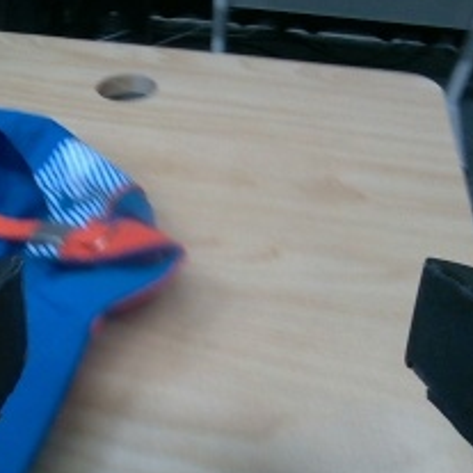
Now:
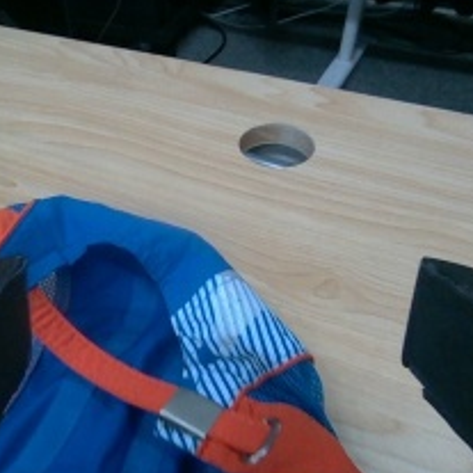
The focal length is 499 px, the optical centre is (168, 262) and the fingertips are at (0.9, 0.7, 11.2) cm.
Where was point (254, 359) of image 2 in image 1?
[100, 194]
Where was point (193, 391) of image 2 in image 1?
[55, 224]
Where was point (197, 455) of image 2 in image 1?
[60, 256]
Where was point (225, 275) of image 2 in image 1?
[72, 139]
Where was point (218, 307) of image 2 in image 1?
[68, 159]
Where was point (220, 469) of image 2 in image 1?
[76, 261]
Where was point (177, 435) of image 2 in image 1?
[43, 248]
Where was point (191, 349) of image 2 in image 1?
[52, 198]
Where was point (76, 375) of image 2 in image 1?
out of view
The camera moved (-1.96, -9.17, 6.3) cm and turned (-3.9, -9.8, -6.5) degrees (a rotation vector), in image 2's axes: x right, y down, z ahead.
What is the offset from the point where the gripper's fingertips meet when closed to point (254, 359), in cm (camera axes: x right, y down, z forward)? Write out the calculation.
Same point in image 1: (100, 194)
Lens distortion: small
Corrected for the turn = (100, 194) rotated by (3.9, 9.8, 6.5) degrees = (195, 157)
Parallax in y = 157 - 359 = -202 px
Pixels from centre = 157 - 262 = -105 px
Depth = (focal length · move down - pixels from centre · move ahead) / parallax = (499 · (-9.17) - (-105) · 6.3) / (-202) = (-4575.83 - (-661.5)) / (-202) = -3914.33 / (-202) = 19.4 cm
Right of the camera = (x - centre x) · depth / focal length = (254 - 168) · 19.4 / 499 = 3.3 cm
Down from the camera = (y - centre y) · depth / focal length = (359 - 262) · 19.4 / 499 = 3.8 cm
From the fingertips = (right, down, depth) - fingertips = (3.3, 3.8, 19.4) - (0.9, 0.7, 11.2) = (2.4, 3.1, 8.2) cm
Between the fingers? no
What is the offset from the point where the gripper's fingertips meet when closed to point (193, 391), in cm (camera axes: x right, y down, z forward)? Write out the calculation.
Same point in image 1: (55, 224)
Lens distortion: small
Corrected for the turn = (55, 224) rotated by (3.9, 9.8, 6.5) degrees = (148, 183)
Parallax in y = 183 - 391 = -208 px
Pixels from centre = 183 - 262 = -79 px
Depth = (focal length · move down - pixels from centre · move ahead) / parallax = (499 · (-9.17) - (-79) · 6.3) / (-208) = (-4575.83 - (-497.7)) / (-208) = -4078.13 / (-208) = 19.6 cm
Right of the camera = (x - centre x) · depth / focal length = (193 - 168) · 19.6 / 499 = 1.0 cm
Down from the camera = (y - centre y) · depth / focal length = (391 - 262) · 19.6 / 499 = 5.1 cm
From the fingertips = (right, down, depth) - fingertips = (1.0, 5.1, 19.6) - (0.9, 0.7, 11.2) = (0.1, 4.4, 8.4) cm
Between the fingers? no
